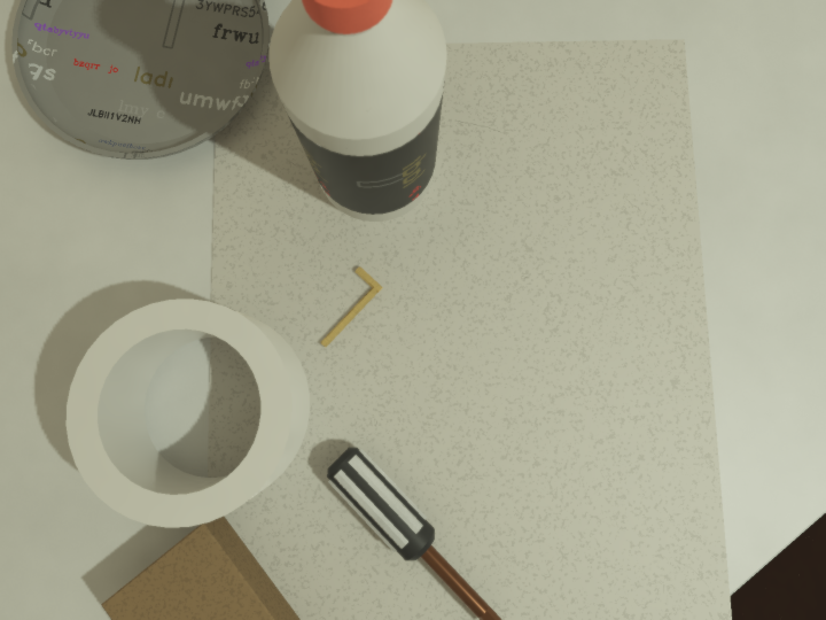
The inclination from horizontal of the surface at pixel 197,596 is 0°.
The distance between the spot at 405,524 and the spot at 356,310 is 4.5 in.
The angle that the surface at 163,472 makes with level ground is 90°.
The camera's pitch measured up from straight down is 7°.
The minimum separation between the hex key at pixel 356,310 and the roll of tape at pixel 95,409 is 0.6 in.
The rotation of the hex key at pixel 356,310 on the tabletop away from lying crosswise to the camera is 47°.
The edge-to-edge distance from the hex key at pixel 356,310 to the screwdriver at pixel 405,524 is 2.2 in.
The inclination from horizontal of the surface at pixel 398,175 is 90°.
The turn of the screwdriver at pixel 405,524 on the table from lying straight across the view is 46°.
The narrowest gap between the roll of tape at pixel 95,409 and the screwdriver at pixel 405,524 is 0.8 in.
